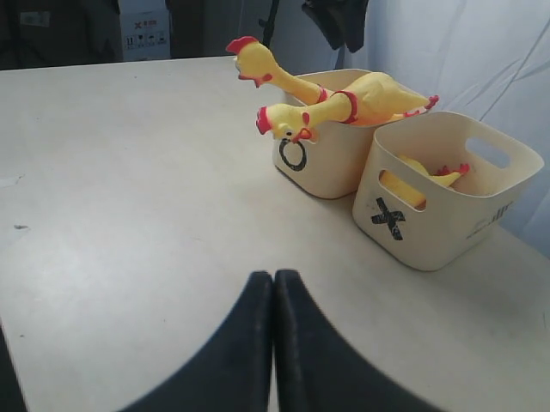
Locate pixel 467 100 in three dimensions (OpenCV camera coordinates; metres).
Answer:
(0.388, -0.175, 0.857)

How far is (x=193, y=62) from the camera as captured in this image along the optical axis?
41.59 inches

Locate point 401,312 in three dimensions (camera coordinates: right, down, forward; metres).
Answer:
(0.156, 0.153, 0.519)

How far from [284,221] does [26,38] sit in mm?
1406

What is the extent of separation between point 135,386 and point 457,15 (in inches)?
32.93

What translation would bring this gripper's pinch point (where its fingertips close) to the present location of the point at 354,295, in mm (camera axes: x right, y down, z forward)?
(99, 101, 408)

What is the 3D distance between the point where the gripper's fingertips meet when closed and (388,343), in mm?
406

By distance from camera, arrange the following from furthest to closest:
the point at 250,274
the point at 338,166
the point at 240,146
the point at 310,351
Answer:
the point at 240,146
the point at 338,166
the point at 250,274
the point at 310,351

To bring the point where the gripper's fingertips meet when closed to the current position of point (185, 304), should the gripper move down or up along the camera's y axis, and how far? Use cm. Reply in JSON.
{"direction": "down", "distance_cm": 9.7}

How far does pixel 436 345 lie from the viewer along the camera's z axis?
489 millimetres

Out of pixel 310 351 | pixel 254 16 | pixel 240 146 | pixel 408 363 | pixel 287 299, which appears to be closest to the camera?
pixel 310 351

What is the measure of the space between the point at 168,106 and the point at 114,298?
47.4 cm

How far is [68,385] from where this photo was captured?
386 millimetres

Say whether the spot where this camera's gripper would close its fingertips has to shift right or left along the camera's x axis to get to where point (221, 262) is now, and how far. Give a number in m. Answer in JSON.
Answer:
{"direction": "left", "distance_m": 0.068}

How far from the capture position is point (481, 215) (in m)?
0.534

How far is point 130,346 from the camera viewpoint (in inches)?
16.77

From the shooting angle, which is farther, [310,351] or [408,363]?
[408,363]

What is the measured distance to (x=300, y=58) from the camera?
4.826ft

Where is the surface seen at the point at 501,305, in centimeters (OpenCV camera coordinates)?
(29.8, 15.4, 56.0)

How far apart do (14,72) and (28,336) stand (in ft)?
2.093

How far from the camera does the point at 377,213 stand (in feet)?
1.944

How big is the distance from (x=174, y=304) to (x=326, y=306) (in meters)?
0.178

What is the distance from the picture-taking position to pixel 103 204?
58.5 centimetres

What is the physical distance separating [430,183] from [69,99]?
66.0cm

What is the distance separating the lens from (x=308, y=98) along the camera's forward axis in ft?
2.029

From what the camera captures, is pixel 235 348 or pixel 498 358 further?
pixel 498 358
